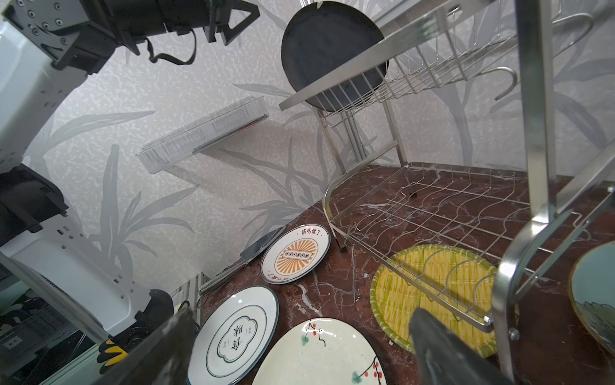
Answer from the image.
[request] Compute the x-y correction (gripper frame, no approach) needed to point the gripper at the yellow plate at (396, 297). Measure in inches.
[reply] 6.1 in right, 8.0 in down
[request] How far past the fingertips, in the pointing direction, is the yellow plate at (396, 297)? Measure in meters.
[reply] 0.173 m
